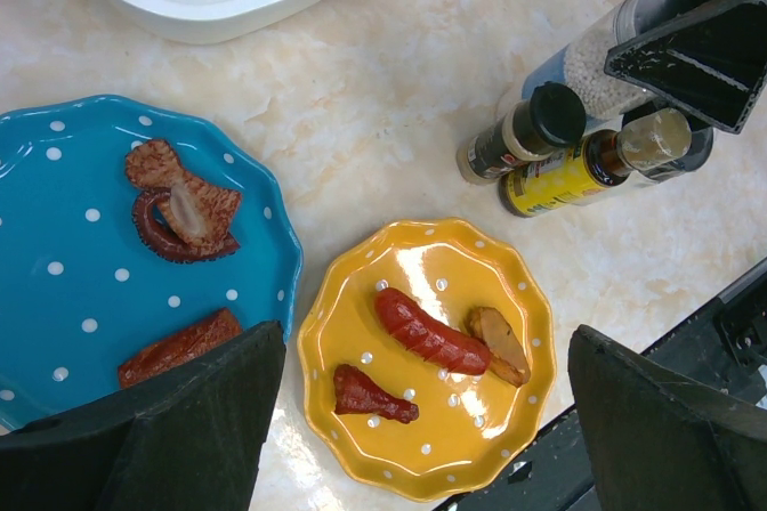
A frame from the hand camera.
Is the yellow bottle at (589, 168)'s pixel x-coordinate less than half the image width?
no
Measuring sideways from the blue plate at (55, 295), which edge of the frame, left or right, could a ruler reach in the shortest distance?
left
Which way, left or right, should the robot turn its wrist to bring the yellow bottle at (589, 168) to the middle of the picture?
right
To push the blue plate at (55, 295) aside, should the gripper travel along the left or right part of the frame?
left
